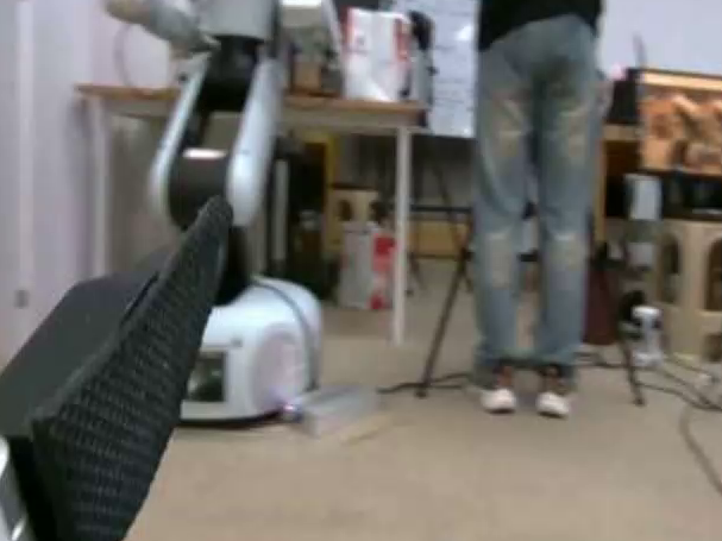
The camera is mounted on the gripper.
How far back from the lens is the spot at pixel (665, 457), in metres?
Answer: 1.28
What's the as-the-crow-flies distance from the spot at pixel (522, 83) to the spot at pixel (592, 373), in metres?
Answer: 0.81
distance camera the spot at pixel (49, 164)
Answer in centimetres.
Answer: 202
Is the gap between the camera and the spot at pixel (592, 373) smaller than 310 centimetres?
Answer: Yes
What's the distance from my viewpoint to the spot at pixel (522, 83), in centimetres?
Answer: 142
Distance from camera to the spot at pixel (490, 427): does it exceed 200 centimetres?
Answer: No
